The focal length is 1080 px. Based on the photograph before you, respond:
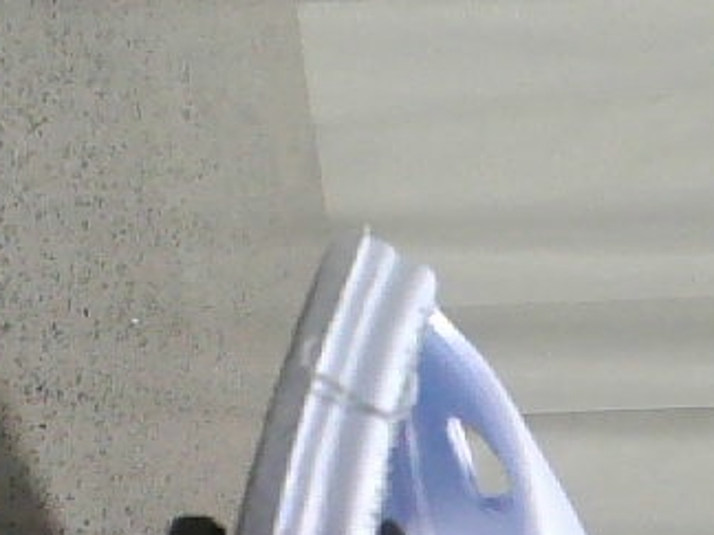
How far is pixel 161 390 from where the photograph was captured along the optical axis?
40.6 centimetres

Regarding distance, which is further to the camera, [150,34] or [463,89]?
[463,89]

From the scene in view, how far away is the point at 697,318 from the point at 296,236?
0.333 m

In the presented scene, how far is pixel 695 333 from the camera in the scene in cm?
81.4

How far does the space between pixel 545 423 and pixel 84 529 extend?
634 millimetres

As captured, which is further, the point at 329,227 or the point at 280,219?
the point at 329,227

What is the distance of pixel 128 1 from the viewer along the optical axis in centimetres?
37.3

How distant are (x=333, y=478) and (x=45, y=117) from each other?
0.234 m

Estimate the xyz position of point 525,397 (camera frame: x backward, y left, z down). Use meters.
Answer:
(-0.853, -0.131, 0.101)

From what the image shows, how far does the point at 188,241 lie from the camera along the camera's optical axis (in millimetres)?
440

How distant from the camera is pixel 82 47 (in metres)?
0.333

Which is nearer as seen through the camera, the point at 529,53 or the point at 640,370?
the point at 529,53

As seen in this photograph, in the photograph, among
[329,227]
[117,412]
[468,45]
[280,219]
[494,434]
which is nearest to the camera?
[494,434]

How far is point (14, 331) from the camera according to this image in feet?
0.942

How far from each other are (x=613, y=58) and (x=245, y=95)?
241mm

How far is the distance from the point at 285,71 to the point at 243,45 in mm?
93

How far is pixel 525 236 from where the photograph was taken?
0.762m

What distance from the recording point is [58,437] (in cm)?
31.5

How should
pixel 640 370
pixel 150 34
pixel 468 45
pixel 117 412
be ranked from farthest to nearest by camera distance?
1. pixel 640 370
2. pixel 468 45
3. pixel 150 34
4. pixel 117 412

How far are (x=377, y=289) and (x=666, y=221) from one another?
66.9 cm

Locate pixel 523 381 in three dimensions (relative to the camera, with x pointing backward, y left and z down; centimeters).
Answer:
(-84.0, -12.7, 8.8)

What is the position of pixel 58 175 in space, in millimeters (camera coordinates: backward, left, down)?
(-316, 88, -27)

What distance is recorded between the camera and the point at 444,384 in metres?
0.164
